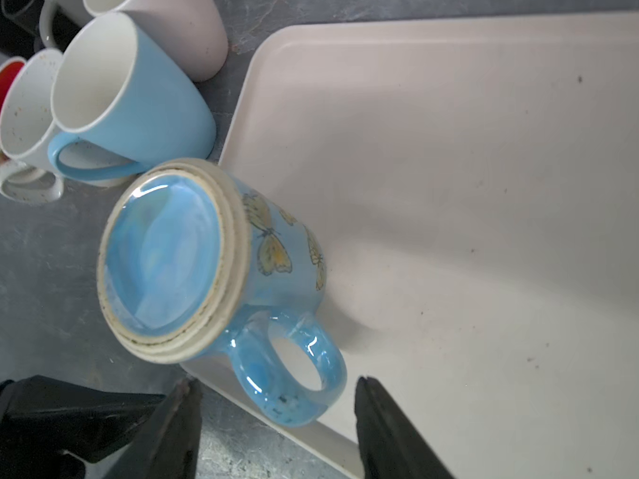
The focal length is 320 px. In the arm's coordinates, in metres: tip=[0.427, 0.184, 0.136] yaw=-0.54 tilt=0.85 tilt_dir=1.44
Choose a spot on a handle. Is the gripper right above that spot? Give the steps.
Handle: at (292, 404)
Where the gripper would land: (321, 368)
Gap right in the picture: about -0.007 m
Gap up in the picture: about -0.010 m
Picture right, in the arm's axes = (cos(yaw), sin(yaw)) = (cos(-0.54), sin(-0.54)) = (0.858, -0.514)
Picture up, in the arm's axes = (-sin(yaw), cos(yaw)) = (0.514, 0.858)
Move = gap right * picture right + gap up * picture up = -0.007 * (0.858, -0.514) + (-0.010) * (0.514, 0.858) = (-0.011, -0.005) m
Goal = tip + move = (0.427, 0.184) + (-0.011, -0.005) = (0.416, 0.179) m
Distance to move = sqrt((-0.011)^2 + (-0.005)^2) = 0.012 m
Lined up (within 0.02 m)? 0.012 < 0.02, so yes
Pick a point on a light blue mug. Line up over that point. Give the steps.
Light blue mug: at (213, 266)
Where the gripper would land: (321, 368)
Gap right in the picture: about -0.028 m
Gap up in the picture: about 0.038 m
Picture right, in the arm's axes = (cos(yaw), sin(yaw)) = (cos(-0.54), sin(-0.54)) = (0.858, -0.514)
Picture up, in the arm's axes = (-sin(yaw), cos(yaw)) = (0.514, 0.858)
Move = gap right * picture right + gap up * picture up = -0.028 * (0.858, -0.514) + 0.038 * (0.514, 0.858) = (-0.004, 0.047) m
Goal = tip + move = (0.427, 0.184) + (-0.004, 0.047) = (0.423, 0.231) m
Distance to move = sqrt((-0.004)^2 + 0.047^2) = 0.047 m
Lined up before the move (within 0.02 m)? 0.047 >= 0.02, so no
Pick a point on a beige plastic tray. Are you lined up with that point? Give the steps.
Beige plastic tray: at (506, 165)
Where the gripper would land: (321, 368)
Gap right in the picture: about 0.098 m
Gap up in the picture: about 0.099 m
Picture right, in the arm's axes = (cos(yaw), sin(yaw)) = (cos(-0.54), sin(-0.54)) = (0.858, -0.514)
Picture up, in the arm's axes = (-sin(yaw), cos(yaw)) = (0.514, 0.858)
Move = gap right * picture right + gap up * picture up = 0.098 * (0.858, -0.514) + 0.099 * (0.514, 0.858) = (0.135, 0.035) m
Goal = tip + move = (0.427, 0.184) + (0.135, 0.035) = (0.562, 0.219) m
Distance to move = sqrt(0.135^2 + 0.035^2) = 0.139 m
Lined up (within 0.02 m)? 0.139 >= 0.02, so no
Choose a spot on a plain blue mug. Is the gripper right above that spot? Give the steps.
Plain blue mug: at (128, 102)
Where the gripper would land: (321, 368)
Gap right in the picture: about -0.109 m
Gap up in the picture: about 0.140 m
Picture right, in the arm's axes = (cos(yaw), sin(yaw)) = (cos(-0.54), sin(-0.54)) = (0.858, -0.514)
Picture up, in the arm's axes = (-sin(yaw), cos(yaw)) = (0.514, 0.858)
Move = gap right * picture right + gap up * picture up = -0.109 * (0.858, -0.514) + 0.140 * (0.514, 0.858) = (-0.022, 0.176) m
Goal = tip + move = (0.427, 0.184) + (-0.022, 0.176) = (0.405, 0.360) m
Distance to move = sqrt((-0.022)^2 + 0.176^2) = 0.177 m
Lined up (within 0.02 m)? 0.177 >= 0.02, so no
